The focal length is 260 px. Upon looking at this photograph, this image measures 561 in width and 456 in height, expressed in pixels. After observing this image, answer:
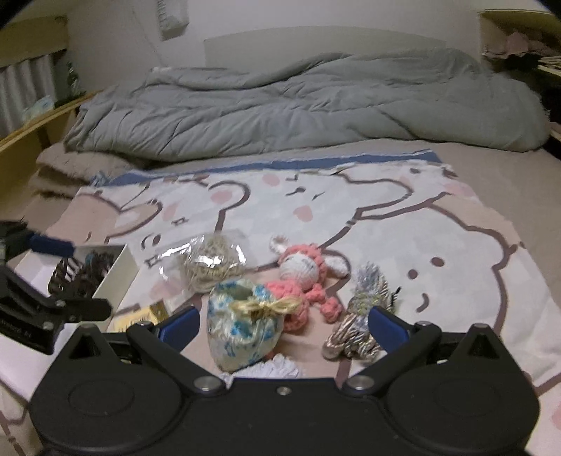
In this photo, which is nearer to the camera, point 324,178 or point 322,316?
point 322,316

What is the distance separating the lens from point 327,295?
11.35 inches

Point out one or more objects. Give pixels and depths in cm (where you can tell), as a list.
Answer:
- bear-print sheet [403,224]: 36.2 cm
- pouch [242,322]: 21.5 cm
- doll [303,276]: 27.4 cm
- rumpled grey duvet [298,105]: 69.0 cm
- white box [116,276]: 30.1 cm
- wooden ledge [38,126]

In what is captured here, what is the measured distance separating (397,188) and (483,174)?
277 millimetres

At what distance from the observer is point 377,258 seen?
1.055 ft

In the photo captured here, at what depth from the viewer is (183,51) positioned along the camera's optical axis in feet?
3.035

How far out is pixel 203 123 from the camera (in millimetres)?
684

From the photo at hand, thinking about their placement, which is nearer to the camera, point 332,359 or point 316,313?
point 332,359

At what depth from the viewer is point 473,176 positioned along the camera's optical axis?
1.553 feet

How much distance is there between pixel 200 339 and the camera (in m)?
0.257

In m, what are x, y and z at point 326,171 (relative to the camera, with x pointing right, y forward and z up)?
(0.084, 0.517, 0.148)

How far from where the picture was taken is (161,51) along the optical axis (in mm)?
910

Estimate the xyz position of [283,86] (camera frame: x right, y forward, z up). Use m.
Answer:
(-0.007, 0.827, 0.570)

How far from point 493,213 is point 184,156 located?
762 millimetres

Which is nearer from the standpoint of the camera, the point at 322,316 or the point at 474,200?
the point at 322,316

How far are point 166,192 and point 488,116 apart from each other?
989 mm

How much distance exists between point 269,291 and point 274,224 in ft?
0.619

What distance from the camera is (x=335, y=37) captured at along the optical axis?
34.55 inches
